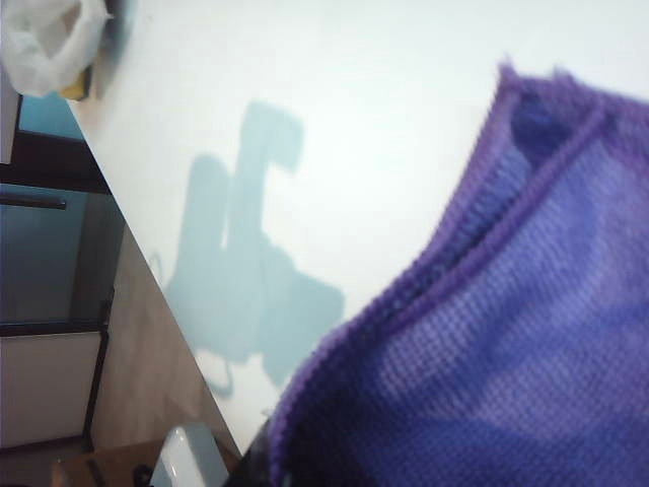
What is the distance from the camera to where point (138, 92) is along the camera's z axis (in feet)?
1.422

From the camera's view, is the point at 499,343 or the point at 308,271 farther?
the point at 308,271

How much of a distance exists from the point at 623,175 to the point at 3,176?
287.9cm

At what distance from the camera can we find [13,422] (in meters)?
3.112

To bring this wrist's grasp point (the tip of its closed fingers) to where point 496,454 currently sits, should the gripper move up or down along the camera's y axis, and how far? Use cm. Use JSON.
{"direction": "down", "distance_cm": 2.5}

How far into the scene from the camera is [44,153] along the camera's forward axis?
7.922ft

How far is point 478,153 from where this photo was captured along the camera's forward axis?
14.7cm

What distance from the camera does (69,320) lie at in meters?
3.168

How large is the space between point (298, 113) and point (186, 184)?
0.144 m

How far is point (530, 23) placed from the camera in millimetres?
134

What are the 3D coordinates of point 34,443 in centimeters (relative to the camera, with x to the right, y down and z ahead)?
(-208.2, 142.2, 324.8)

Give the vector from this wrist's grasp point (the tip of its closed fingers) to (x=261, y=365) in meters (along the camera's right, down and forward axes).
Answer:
(-0.028, 0.029, 0.150)

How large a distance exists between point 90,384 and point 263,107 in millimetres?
3589

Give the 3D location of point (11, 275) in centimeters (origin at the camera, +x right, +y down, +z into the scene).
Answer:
(-200.7, 21.0, 291.5)

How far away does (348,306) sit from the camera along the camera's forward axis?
19.3 centimetres

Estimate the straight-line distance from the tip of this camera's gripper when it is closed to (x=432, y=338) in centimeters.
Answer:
6.8

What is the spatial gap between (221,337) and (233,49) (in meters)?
0.177

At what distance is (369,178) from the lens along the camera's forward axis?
18.6 centimetres

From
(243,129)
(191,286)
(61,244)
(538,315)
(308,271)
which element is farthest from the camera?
(61,244)

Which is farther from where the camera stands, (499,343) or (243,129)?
(243,129)

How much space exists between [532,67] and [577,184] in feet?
0.123

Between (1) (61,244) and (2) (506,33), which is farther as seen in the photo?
(1) (61,244)

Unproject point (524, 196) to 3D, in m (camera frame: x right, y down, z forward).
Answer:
(0.056, -0.013, 0.134)

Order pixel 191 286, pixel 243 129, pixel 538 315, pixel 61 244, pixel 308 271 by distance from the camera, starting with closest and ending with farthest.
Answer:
pixel 538 315 → pixel 308 271 → pixel 243 129 → pixel 191 286 → pixel 61 244

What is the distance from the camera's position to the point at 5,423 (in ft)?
10.147

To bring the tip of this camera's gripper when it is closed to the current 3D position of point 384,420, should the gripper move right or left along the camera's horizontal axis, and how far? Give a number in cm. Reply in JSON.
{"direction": "right", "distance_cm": 2.7}

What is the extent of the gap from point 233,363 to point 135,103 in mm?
294
